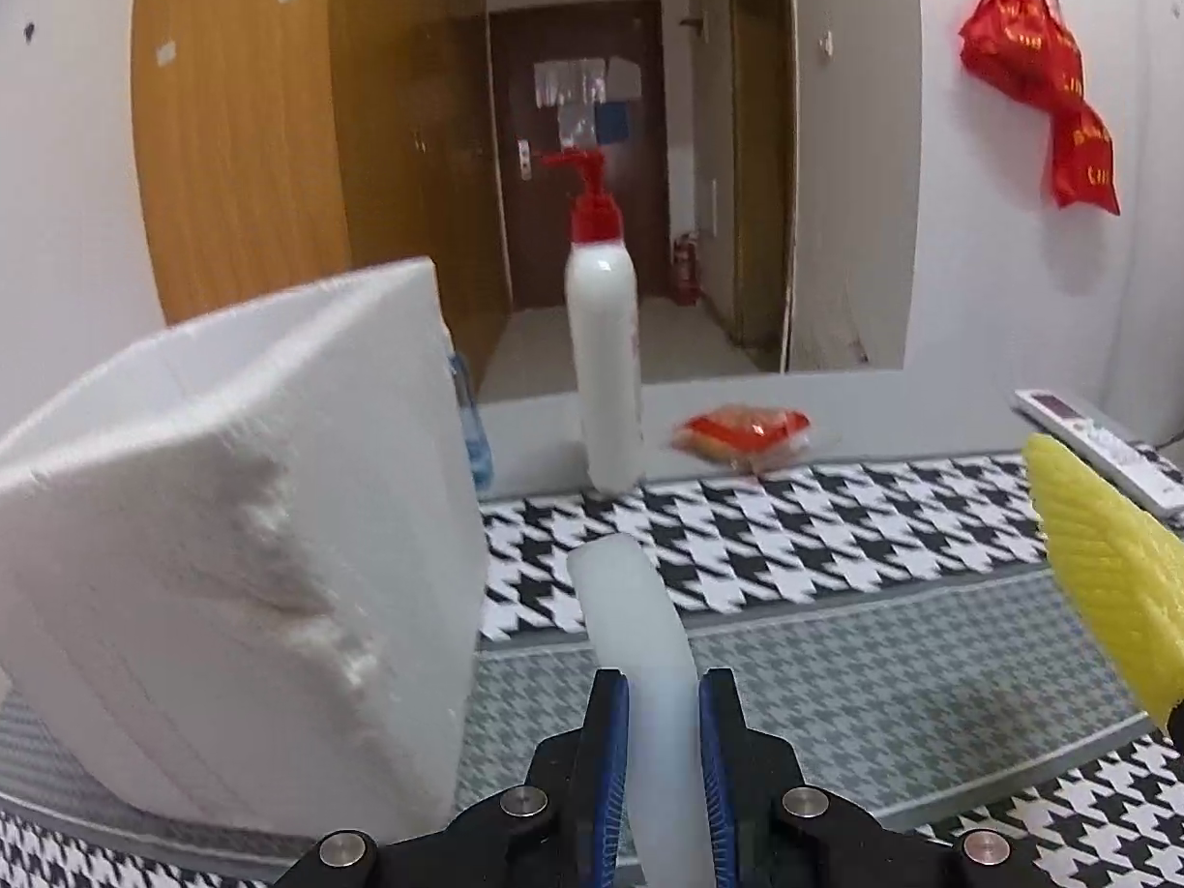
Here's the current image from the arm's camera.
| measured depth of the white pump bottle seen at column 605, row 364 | 0.309 metres |
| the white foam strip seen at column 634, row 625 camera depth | 0.145 metres |
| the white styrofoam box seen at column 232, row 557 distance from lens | 0.101 metres |
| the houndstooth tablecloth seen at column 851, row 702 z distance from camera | 0.225 metres |
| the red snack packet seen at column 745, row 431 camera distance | 0.373 metres |
